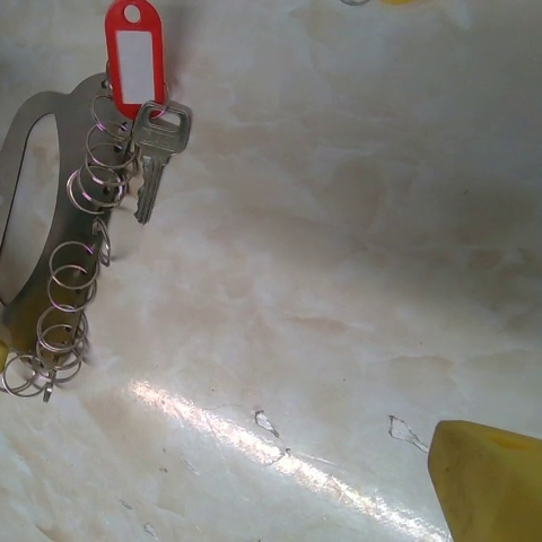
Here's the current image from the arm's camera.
> If the red tag near [133, 54] were nudged away from the picture's centre line, which way would it travel, left or right?
a. left b. right
a
> Seen through the back of a slide of this image, which side holds the red tag near [133, 54], left or right?
a. left b. right
b
